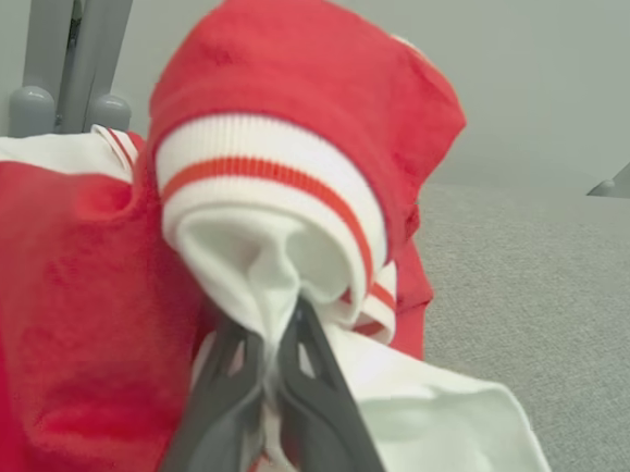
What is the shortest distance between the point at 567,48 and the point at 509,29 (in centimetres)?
11.6

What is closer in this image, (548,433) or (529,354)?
(548,433)

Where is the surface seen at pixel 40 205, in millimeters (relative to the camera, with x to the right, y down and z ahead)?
(-59, -7, 110)

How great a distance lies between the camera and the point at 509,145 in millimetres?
845

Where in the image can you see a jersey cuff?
[262,190]

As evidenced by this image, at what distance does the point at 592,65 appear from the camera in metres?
0.787

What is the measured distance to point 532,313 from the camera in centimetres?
33.0

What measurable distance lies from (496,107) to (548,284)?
459mm

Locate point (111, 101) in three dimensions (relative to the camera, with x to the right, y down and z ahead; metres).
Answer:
(-0.201, -0.133, 0.515)

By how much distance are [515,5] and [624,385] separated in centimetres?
48.3

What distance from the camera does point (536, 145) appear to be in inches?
34.55

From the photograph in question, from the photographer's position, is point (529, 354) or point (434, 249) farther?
point (434, 249)

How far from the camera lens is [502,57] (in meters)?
0.701

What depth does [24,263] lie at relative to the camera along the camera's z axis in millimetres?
106

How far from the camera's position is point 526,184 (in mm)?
958

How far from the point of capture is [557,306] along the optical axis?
0.350m

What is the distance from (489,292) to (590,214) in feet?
0.803

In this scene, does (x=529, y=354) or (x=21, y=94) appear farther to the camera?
(x=21, y=94)
